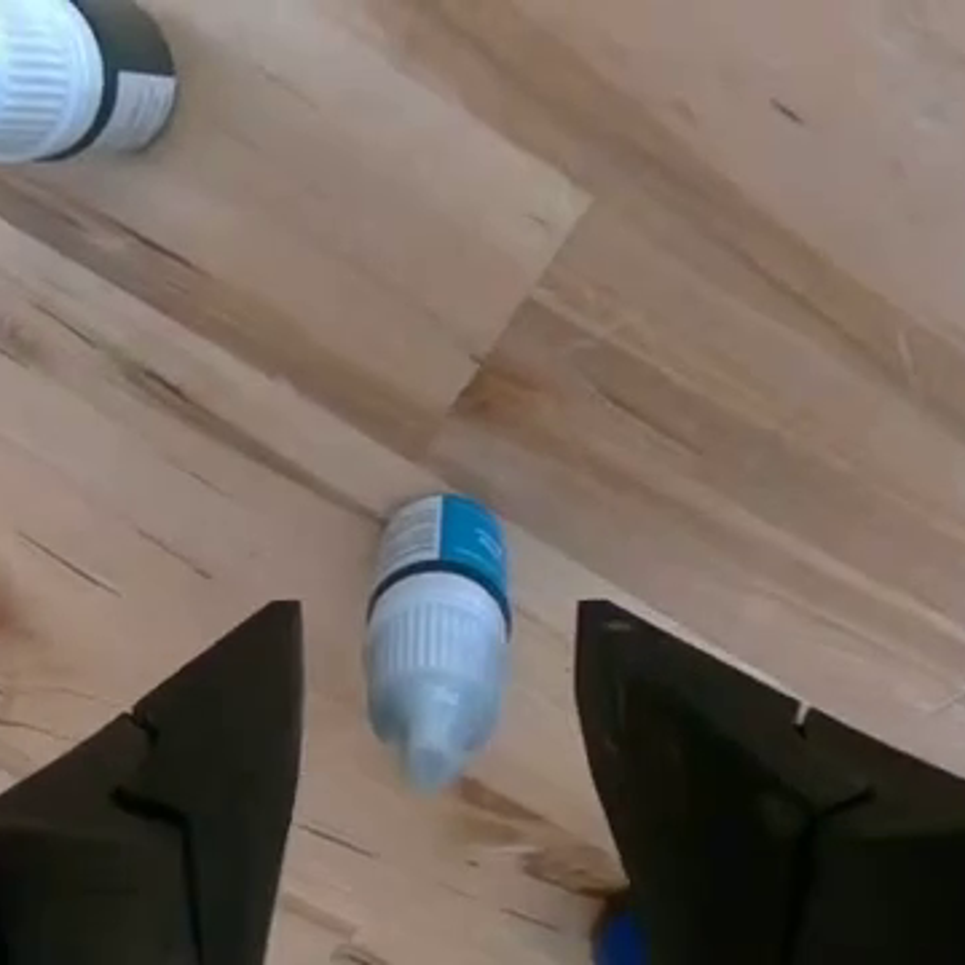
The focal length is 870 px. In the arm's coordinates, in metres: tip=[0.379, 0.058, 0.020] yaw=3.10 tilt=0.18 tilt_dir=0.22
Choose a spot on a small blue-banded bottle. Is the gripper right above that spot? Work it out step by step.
Small blue-banded bottle: pixel (432, 604)
Spot straight below the gripper: (448, 636)
Gap right in the image ≈ -0.001 m
Gap up in the image ≈ 0.007 m
Image right, in the arm's axes = (cos(yaw), sin(yaw)) = (cos(3.10), sin(3.10)) = (-0.999, 0.042)
Image up, in the arm's axes = (-sin(yaw), cos(yaw)) = (-0.042, -0.999)
Move = gap right × image right + gap up × image up = -0.001 × (-0.999, 0.042) + 0.007 × (-0.042, -0.999) = (0.001, -0.007) m
New position = tip + move = (0.379, 0.058) + (0.001, -0.007) = (0.380, 0.051) m
Length of the move = √(0.001² + (-0.007)²) = 0.007 m
Lined up (within 0.02 m)? 0.007 < 0.02, so yes
